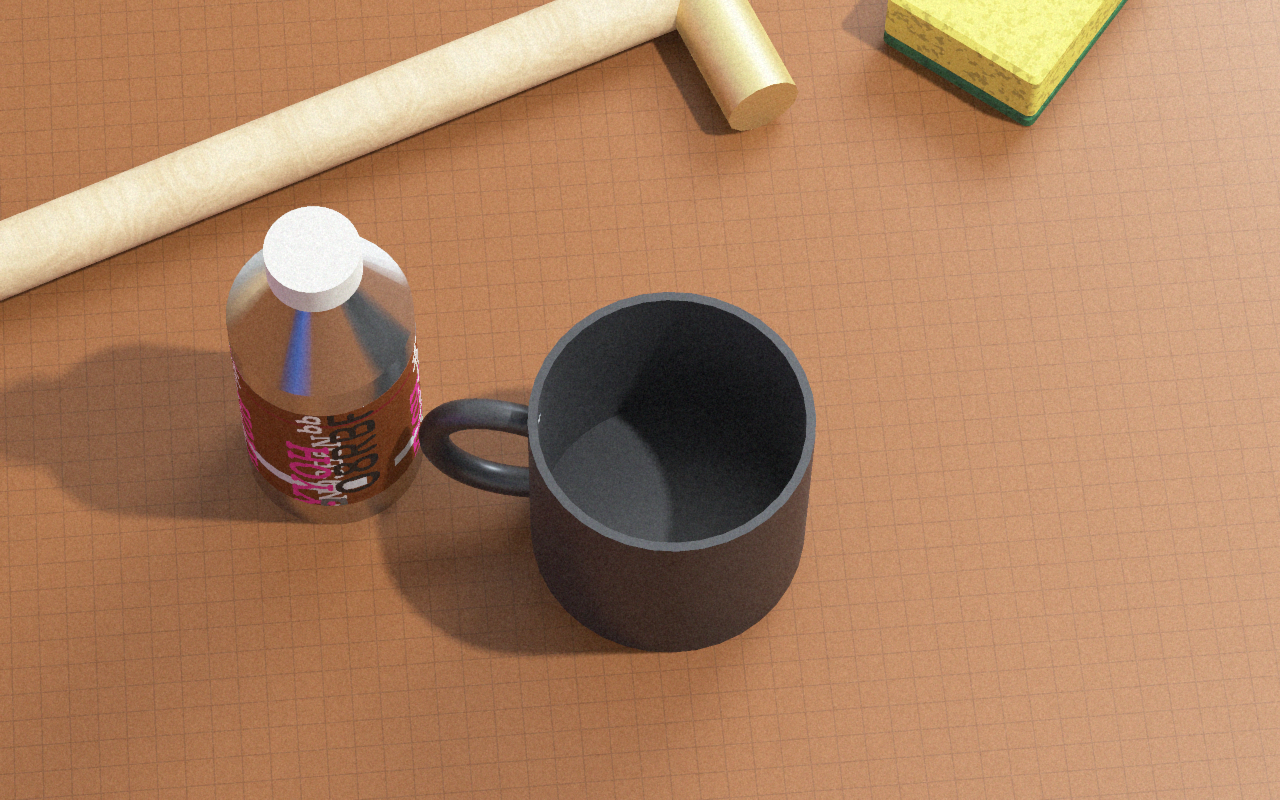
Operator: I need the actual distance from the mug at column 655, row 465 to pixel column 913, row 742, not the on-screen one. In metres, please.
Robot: 0.13
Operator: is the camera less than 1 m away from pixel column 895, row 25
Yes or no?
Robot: no
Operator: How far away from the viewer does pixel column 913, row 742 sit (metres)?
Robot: 1.39
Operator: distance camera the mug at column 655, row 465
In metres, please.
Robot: 1.43
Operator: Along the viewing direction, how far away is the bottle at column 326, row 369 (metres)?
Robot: 1.33
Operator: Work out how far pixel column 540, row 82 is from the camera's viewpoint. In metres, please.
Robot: 1.49
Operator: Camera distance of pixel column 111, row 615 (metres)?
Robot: 1.41
